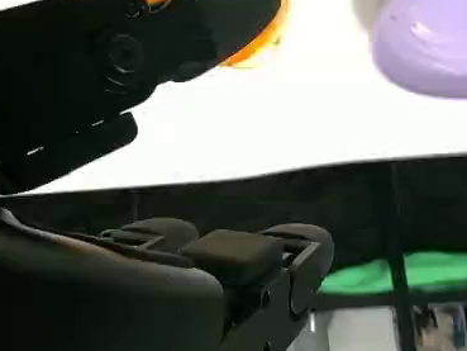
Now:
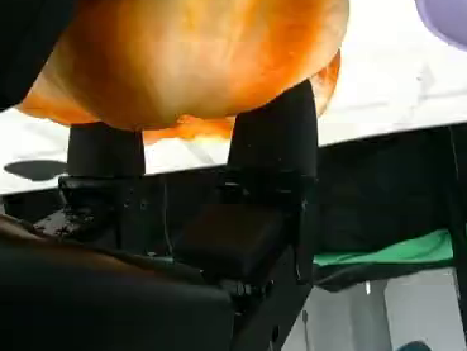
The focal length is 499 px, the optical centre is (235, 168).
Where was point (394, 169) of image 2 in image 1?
[343, 203]
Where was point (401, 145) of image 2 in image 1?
[351, 182]
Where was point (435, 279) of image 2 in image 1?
[376, 318]
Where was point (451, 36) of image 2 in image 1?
[394, 79]
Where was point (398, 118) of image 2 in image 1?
[350, 149]
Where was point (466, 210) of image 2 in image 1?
[404, 243]
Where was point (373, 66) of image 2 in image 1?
[335, 101]
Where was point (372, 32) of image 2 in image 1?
[337, 73]
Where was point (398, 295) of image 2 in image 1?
[340, 333]
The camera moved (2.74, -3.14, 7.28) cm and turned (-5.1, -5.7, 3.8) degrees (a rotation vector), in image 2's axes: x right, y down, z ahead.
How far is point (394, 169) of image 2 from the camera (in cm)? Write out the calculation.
Same point in image 1: (343, 203)
Lens distortion: small
With the camera's turn undone = (343, 203) rotated by (5.1, 5.7, -3.8) degrees = (397, 150)
Shift in y = 150 − 169 = -19 px
Pixels from centre = 150 − 168 = -18 px
Depth = (focal length × move down − pixels from centre × move ahead) ÷ shift = (499 × (-3.14) − (-18) × 7.28) ÷ (-19) = (-1566.86 − (-131.04)) ÷ (-19) = -1435.82 ÷ (-19) = 75.6 cm
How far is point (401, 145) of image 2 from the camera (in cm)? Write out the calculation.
Same point in image 1: (351, 182)
Lens distortion: small
With the camera's turn undone = (351, 182) rotated by (5.1, 5.7, -3.8) degrees = (404, 128)
Shift in y = 128 − 145 = -17 px
Pixels from centre = 128 − 168 = -40 px
Depth = (focal length × move down − pixels from centre × move ahead) ÷ shift = (499 × (-3.14) − (-40) × 7.28) ÷ (-17) = (-1566.86 − (-291.2)) ÷ (-17) = -1275.66 ÷ (-17) = 75.0 cm
